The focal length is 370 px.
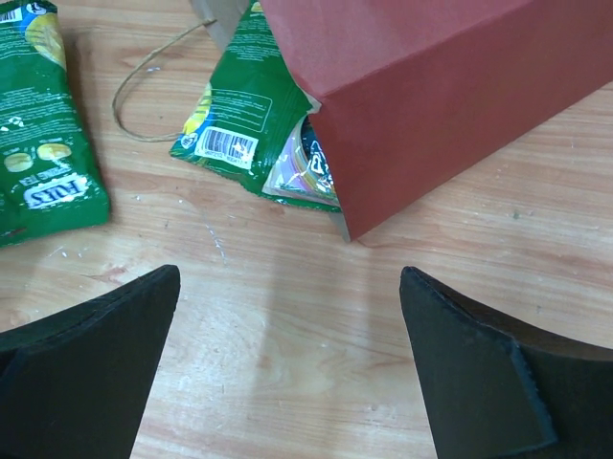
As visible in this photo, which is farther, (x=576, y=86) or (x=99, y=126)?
(x=99, y=126)

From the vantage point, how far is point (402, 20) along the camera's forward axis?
12.6 cm

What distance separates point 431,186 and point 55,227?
23.4 cm

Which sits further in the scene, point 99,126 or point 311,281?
point 99,126

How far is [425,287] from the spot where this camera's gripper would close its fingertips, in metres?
0.05

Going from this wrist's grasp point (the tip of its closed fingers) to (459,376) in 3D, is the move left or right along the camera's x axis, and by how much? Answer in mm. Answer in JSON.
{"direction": "right", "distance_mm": 46}

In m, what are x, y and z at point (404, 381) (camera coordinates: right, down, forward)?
(0.055, 0.084, 0.202)

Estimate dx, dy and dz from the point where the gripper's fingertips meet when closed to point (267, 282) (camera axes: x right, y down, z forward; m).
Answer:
(-0.015, 0.013, 0.073)

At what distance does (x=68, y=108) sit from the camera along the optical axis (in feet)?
0.80

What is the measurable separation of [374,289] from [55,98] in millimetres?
238

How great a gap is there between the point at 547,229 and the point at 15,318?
327mm

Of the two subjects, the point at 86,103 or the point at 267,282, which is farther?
the point at 86,103

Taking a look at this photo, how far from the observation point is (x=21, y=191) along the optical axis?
231 mm

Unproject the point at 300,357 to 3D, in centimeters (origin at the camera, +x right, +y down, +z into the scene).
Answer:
(-0.2, 7.3, 21.0)

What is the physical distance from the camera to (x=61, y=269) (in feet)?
0.78

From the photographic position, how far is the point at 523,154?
0.23 m

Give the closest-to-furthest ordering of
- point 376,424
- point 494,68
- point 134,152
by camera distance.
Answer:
point 494,68 → point 376,424 → point 134,152

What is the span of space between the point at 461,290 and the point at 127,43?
28.8 centimetres

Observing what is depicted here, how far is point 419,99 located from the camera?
0.14 m

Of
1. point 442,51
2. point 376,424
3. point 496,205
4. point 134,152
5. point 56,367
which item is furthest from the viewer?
point 134,152

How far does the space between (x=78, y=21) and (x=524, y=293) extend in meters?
0.36

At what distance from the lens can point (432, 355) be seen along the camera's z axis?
11.3 cm

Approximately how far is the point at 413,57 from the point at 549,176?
0.15 m

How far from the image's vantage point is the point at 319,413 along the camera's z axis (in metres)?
0.20

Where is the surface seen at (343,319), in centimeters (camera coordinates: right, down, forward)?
(2.3, 5.3, 21.3)

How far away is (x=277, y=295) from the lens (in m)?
0.22

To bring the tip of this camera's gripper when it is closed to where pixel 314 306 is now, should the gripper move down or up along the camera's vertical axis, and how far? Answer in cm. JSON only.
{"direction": "down", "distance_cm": 2.6}
